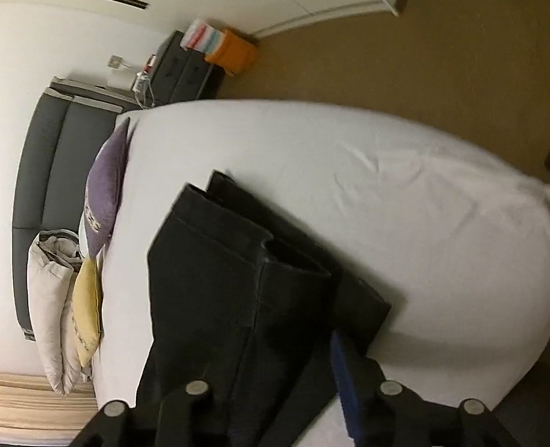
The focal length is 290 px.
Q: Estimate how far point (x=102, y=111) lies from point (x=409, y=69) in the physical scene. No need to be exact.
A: They're about 2.0 m apart.
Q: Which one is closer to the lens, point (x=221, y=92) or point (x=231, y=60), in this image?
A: It's point (x=231, y=60).
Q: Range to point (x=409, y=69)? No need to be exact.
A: Roughly 0.8 m from the viewpoint.
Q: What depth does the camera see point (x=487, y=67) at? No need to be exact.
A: Looks like 0.6 m.
